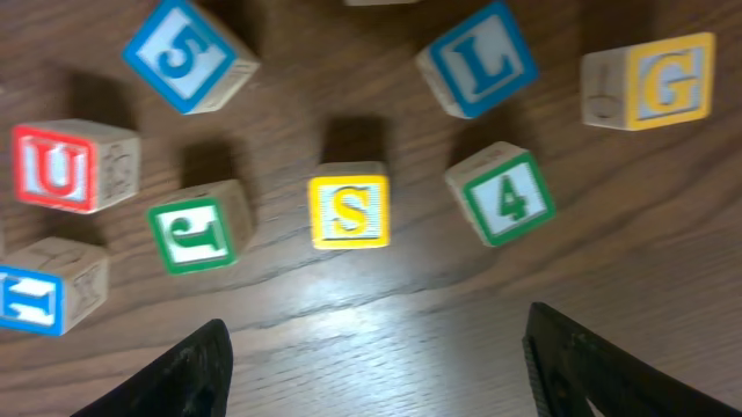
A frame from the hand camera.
jaw tips to the blue-framed cube near (x=478, y=65) forward along the gripper's pointing direction (centimeters)	6.9
tool-frame planar end effector move to the yellow cube near (x=349, y=184) (centimeters)	0.7 to the left; 1.9 up
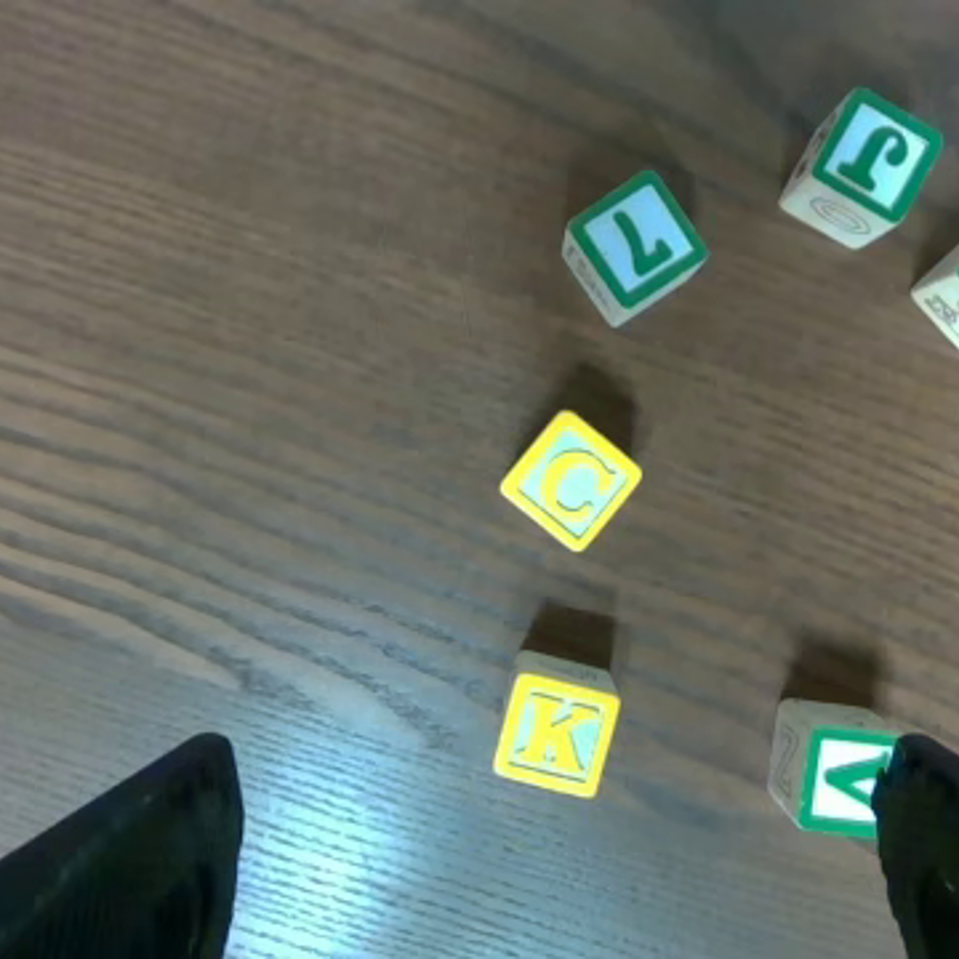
jaw tips to the yellow cube near (x=574, y=480) forward along the gripper's pointing direction (centimeters)	14.7
tool-frame planar end effector move to the block near (x=851, y=190) (centimeters)	8.5 to the right; 3.8 up
